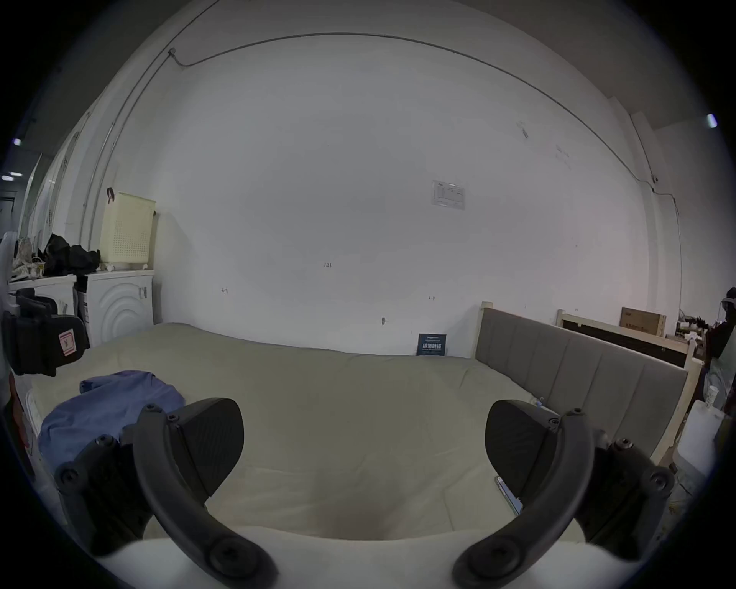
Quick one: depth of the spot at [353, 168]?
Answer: Relative to the camera, the spot at [353, 168] sits at a depth of 113.5 centimeters.
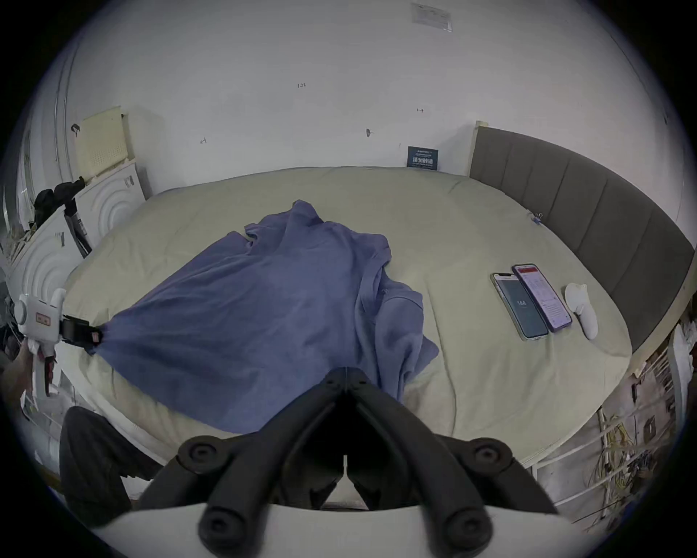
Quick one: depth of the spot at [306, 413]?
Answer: Relative to the camera, the spot at [306, 413] sits at a depth of 6.7 centimeters.
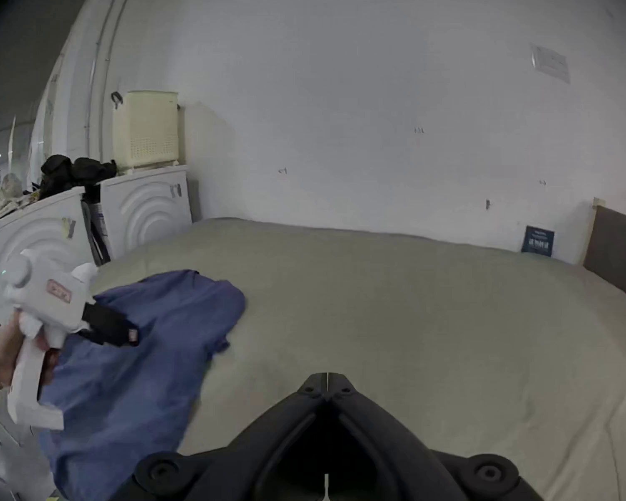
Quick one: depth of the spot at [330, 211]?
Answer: Relative to the camera, the spot at [330, 211] sits at a depth of 113.3 centimeters.
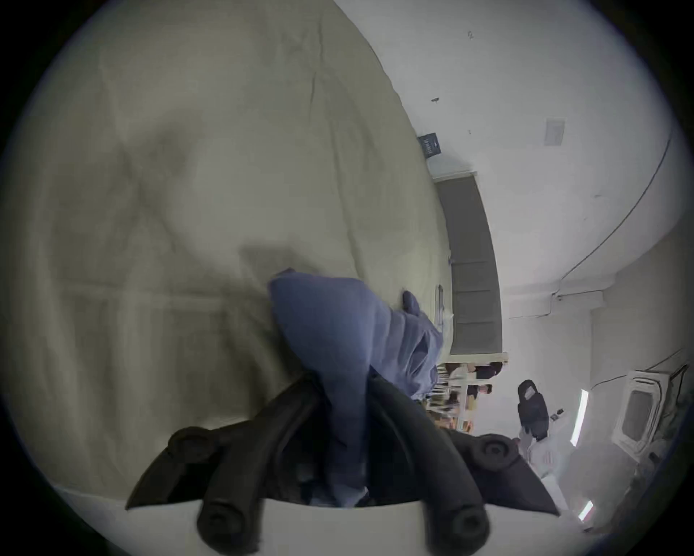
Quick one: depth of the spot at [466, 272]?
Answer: Relative to the camera, the spot at [466, 272] sits at a depth of 98.2 centimeters.
